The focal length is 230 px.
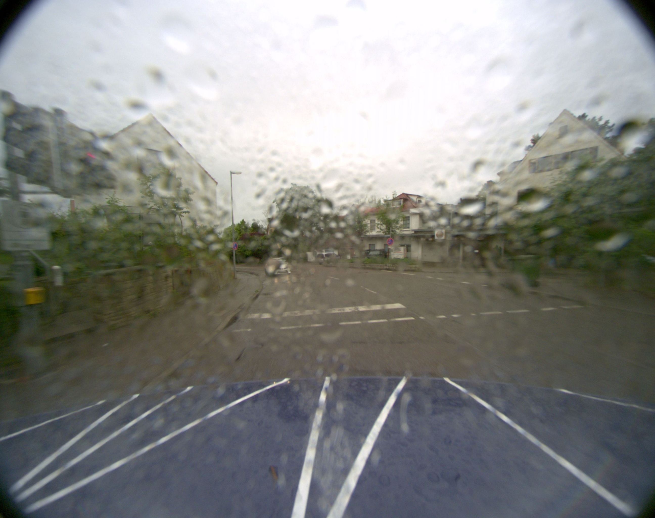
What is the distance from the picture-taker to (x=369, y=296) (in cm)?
1004

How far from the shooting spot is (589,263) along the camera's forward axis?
7692 mm

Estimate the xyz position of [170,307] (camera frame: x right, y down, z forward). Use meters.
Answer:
(-4.59, 1.33, 6.65)

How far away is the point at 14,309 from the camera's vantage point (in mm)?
2840

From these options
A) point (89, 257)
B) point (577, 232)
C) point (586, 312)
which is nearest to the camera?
point (586, 312)

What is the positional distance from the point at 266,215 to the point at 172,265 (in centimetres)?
7074

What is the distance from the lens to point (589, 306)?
6.04 metres

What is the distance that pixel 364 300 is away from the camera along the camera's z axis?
903cm

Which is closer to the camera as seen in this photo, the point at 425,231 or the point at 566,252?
the point at 566,252

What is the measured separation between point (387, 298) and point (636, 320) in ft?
20.1

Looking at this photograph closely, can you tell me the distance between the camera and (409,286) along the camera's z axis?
39.3 feet

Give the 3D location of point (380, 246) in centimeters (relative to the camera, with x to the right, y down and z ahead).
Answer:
(748, -209, 3302)

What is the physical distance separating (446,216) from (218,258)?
25.5m

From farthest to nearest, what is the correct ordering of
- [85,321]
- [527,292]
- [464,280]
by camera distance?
[464,280], [527,292], [85,321]

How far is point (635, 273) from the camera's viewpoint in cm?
652

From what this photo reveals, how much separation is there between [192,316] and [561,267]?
22.9 meters

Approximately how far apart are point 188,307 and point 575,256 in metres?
24.1

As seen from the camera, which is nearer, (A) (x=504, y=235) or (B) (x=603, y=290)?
(B) (x=603, y=290)

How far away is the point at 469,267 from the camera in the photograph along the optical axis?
24.3 metres

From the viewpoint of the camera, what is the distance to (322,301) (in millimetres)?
8629

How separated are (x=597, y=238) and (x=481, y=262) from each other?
60.9ft

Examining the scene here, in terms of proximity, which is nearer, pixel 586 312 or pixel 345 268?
pixel 586 312

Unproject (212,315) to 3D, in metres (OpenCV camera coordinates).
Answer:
(-3.33, 1.55, 6.59)
